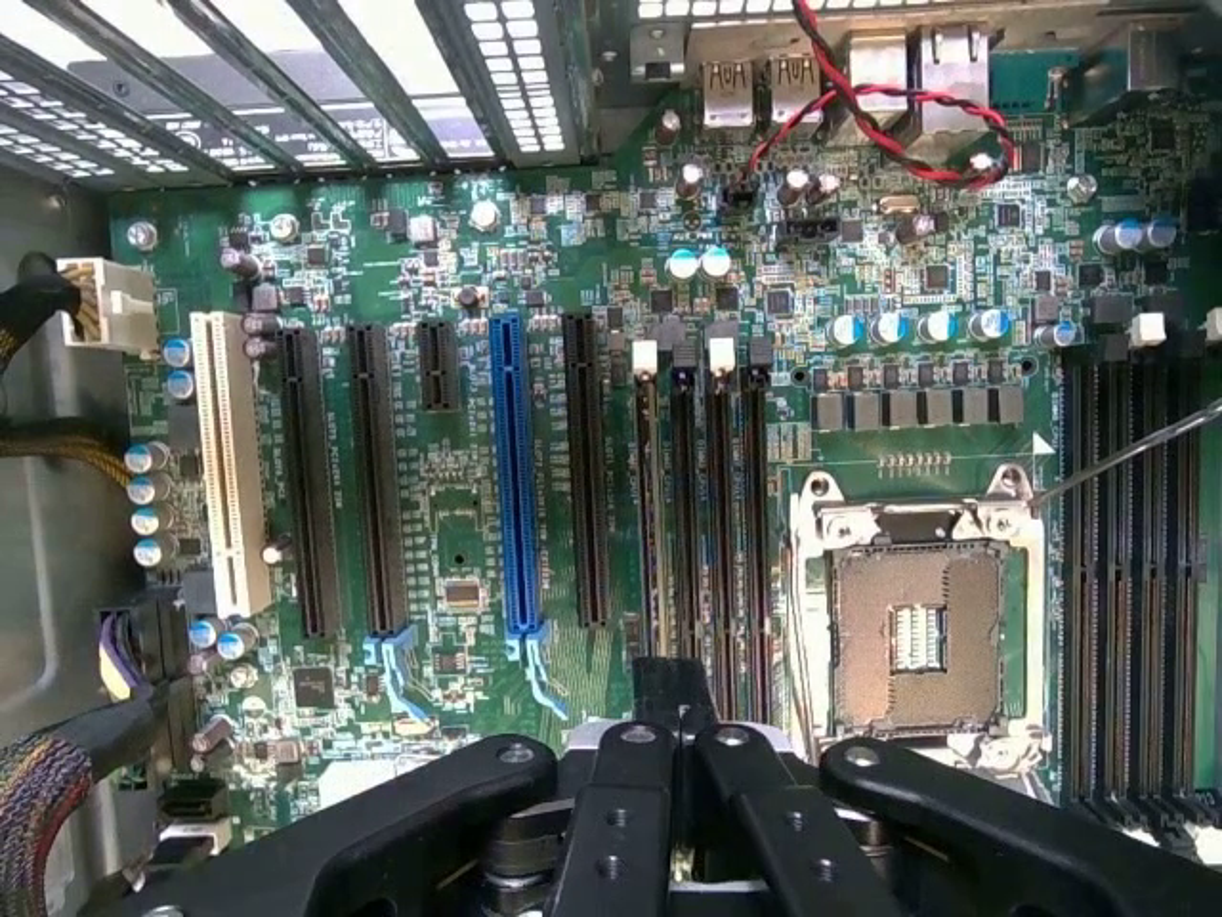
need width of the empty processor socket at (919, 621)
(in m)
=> Approx. 0.049m
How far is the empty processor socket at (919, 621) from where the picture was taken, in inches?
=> Approx. 8.8in
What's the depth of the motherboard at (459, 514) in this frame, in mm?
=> Approx. 224mm
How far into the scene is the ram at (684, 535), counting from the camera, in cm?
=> Approx. 22.1cm
